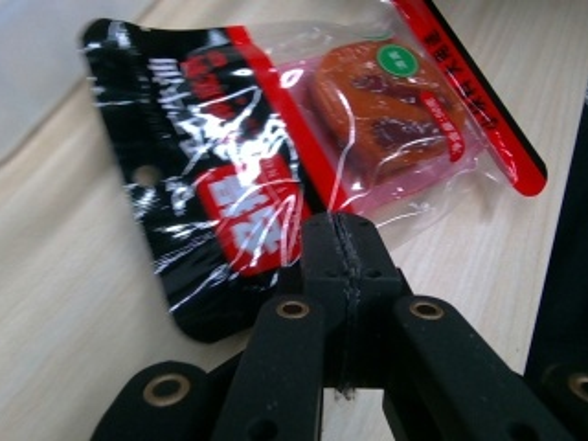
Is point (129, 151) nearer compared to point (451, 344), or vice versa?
point (451, 344)

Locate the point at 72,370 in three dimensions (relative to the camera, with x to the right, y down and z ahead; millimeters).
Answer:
(-67, 45, 120)

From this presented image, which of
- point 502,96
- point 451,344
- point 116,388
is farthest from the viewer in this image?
point 502,96

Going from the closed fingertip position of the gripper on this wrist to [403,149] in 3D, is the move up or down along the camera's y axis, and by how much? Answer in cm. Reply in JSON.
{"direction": "up", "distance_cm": 3.3}

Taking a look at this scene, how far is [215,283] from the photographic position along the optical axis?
0.125m

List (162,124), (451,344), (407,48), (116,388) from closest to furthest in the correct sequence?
(451,344)
(116,388)
(162,124)
(407,48)

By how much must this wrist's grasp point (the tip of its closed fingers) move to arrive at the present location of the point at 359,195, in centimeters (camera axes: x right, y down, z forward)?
(1.2, -1.6, 2.9)

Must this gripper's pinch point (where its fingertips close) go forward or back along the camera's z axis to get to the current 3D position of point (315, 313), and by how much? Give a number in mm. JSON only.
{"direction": "back", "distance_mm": 45}

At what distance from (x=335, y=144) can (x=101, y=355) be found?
4.10 inches

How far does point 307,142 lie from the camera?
147 millimetres

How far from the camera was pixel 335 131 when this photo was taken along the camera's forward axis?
147mm

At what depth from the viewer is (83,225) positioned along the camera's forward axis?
136mm

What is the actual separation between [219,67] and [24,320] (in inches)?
4.37

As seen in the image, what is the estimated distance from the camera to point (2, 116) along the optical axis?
0.120 m

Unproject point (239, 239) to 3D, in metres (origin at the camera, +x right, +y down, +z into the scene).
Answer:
(-0.018, 0.006, 0.130)

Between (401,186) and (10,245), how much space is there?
135 mm

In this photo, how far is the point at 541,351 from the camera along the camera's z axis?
8.28 inches

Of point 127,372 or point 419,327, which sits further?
point 127,372

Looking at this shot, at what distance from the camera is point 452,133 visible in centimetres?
15.3

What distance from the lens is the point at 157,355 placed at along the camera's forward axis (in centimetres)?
12.6

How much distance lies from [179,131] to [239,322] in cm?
7.0

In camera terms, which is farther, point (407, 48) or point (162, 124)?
point (407, 48)

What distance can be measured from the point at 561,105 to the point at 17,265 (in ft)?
0.816

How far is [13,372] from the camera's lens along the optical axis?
0.384 feet

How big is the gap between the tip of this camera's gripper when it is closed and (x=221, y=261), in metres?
0.037

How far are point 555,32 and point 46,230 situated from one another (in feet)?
0.887

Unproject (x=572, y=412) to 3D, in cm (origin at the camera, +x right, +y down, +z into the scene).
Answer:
(3.7, 2.5, 5.1)
